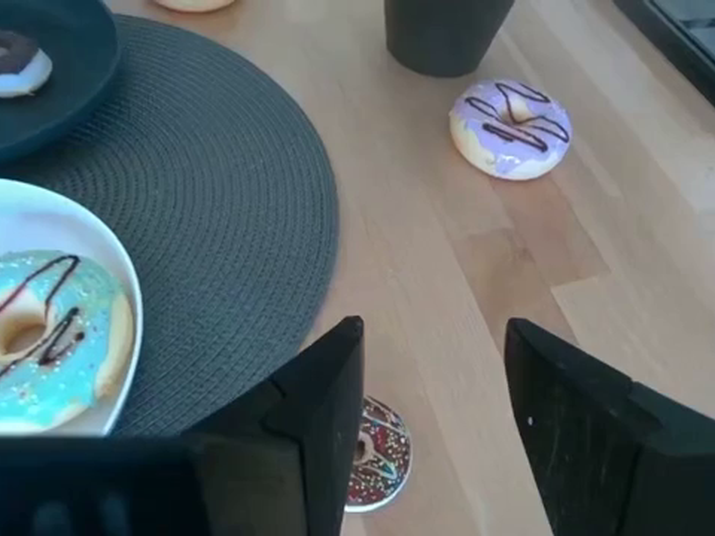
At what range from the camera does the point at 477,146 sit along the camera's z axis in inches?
12.21

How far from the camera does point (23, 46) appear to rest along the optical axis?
1.042 feet

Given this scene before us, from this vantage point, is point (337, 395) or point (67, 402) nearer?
point (337, 395)

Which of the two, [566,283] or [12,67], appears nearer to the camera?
[566,283]

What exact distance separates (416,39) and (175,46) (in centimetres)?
18.0

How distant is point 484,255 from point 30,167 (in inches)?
10.83

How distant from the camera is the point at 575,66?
405 mm

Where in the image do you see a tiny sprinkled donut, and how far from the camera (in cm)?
(374,447), 21.0 cm

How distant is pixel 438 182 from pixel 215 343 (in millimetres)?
172

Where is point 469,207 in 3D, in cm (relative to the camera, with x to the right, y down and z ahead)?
(7.3, -3.9, 30.9)

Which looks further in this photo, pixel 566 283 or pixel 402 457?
pixel 566 283

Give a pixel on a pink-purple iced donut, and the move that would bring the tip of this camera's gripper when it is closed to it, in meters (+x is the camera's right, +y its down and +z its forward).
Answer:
(513, 127), offset (0.084, -0.111, 0.203)

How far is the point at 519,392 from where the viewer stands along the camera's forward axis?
0.094m

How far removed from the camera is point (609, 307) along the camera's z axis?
275mm

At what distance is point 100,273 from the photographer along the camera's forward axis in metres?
0.230

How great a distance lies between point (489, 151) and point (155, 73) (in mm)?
240

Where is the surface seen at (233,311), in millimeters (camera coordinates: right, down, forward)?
(-64, 23, 257)

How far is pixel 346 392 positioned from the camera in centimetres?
8.2

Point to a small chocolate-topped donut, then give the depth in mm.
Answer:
(0, 60), 310 mm

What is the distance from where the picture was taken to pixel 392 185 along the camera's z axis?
31.5 cm
